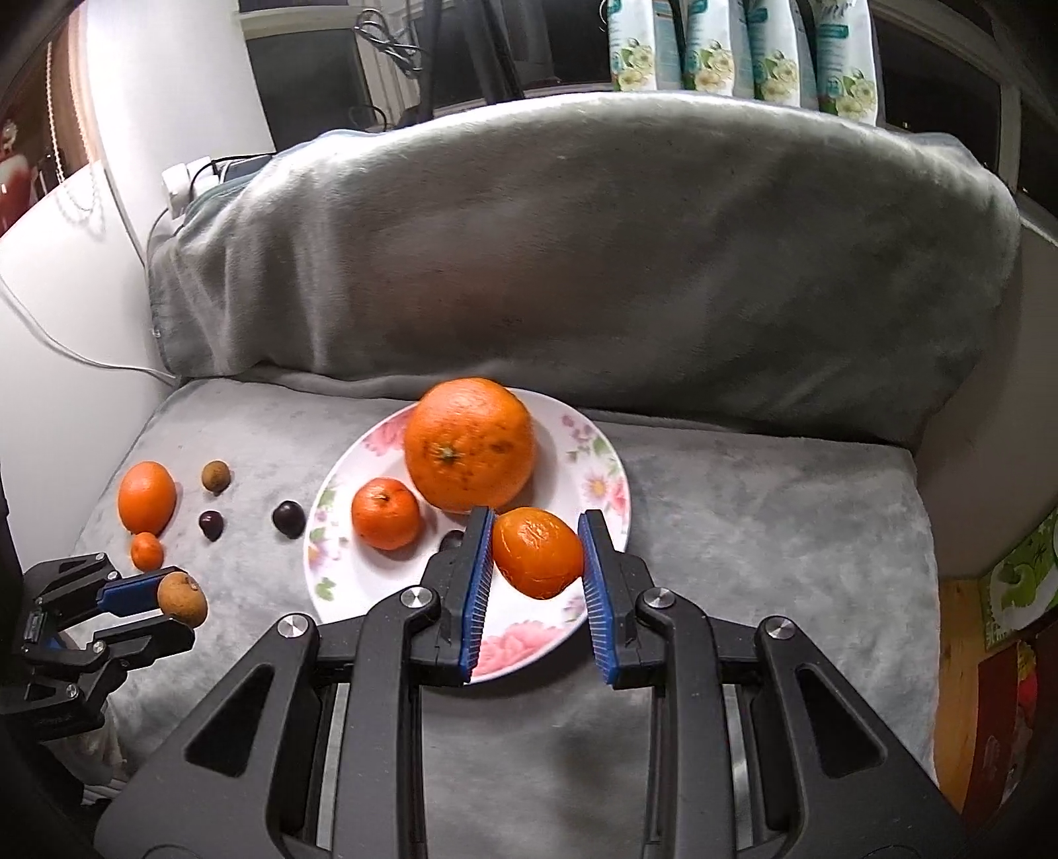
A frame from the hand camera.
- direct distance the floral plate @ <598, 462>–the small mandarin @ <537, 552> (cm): 11
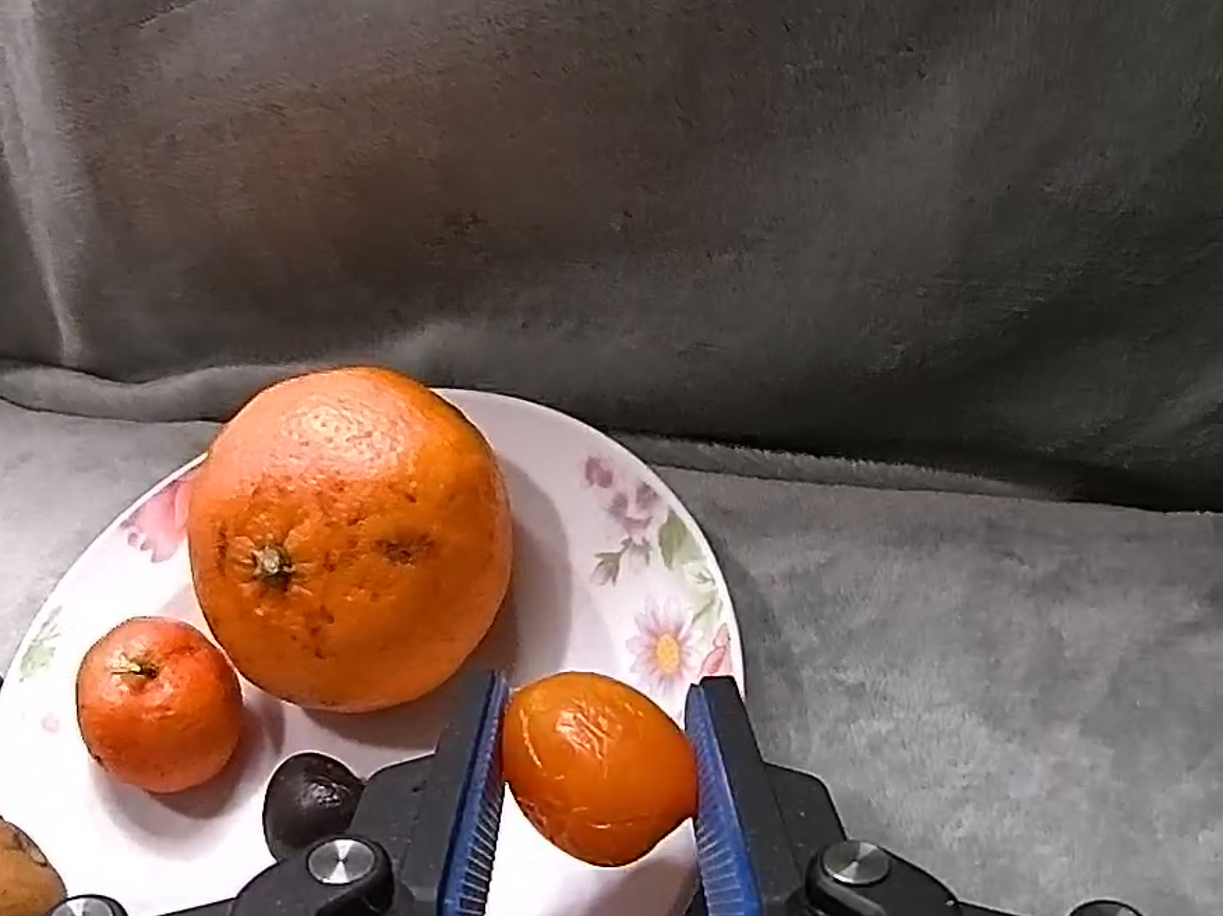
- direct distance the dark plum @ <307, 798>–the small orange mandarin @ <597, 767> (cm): 8
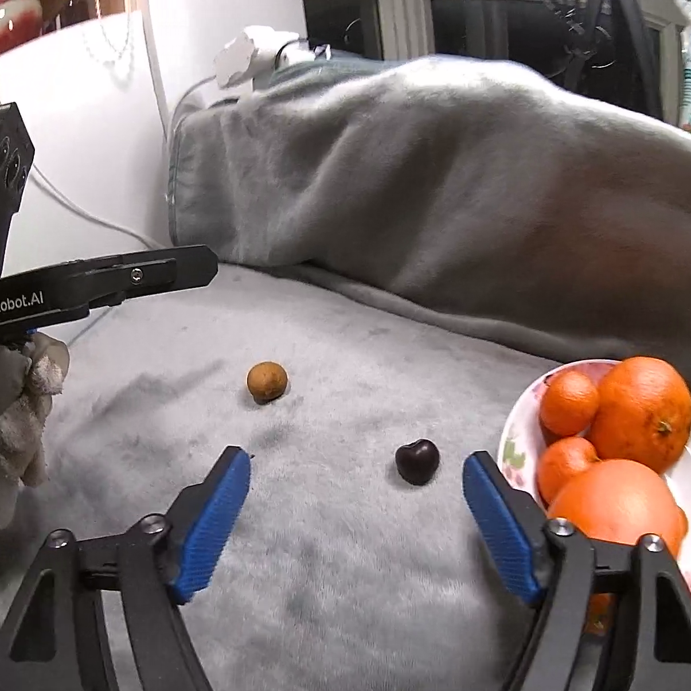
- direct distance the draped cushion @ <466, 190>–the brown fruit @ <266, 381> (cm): 19
